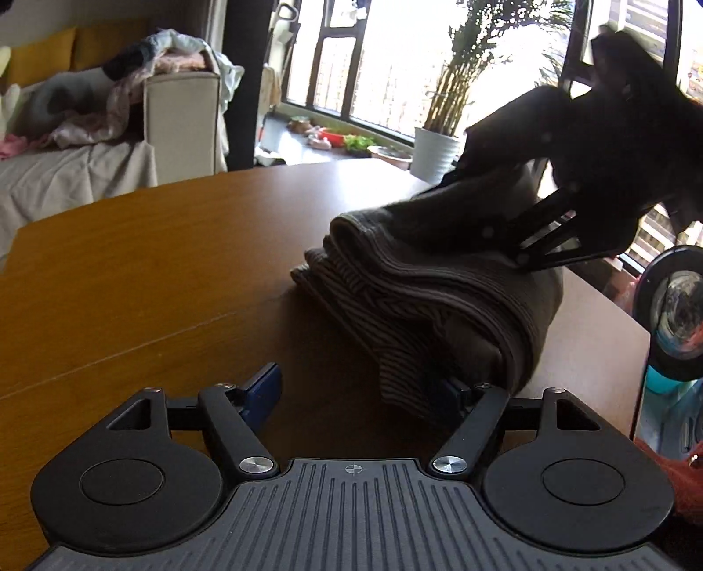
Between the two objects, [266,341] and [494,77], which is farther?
[494,77]

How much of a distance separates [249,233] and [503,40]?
2.201 meters

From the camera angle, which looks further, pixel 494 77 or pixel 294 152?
pixel 294 152

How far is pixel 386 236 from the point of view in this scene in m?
0.190

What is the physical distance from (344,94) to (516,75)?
1831 millimetres

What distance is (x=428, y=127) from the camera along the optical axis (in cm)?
191.0

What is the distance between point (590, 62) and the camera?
1.180 meters

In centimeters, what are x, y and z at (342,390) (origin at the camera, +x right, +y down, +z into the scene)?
(-0.6, 5.6, 17.9)

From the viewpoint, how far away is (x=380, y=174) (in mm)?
505

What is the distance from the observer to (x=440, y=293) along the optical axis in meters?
0.164

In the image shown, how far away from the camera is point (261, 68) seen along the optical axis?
1.269 meters

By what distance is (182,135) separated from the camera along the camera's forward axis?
32.09 inches

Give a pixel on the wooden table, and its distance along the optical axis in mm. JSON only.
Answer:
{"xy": [132, 264], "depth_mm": 227}

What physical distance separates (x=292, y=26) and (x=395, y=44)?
1847 mm

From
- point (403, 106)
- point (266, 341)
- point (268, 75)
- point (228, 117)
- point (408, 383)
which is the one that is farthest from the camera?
point (403, 106)

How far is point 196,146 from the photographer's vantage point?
34.16 inches

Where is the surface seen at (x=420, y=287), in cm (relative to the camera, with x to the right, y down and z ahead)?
(3.6, -0.2, 17.2)

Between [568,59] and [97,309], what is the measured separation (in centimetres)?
228.8
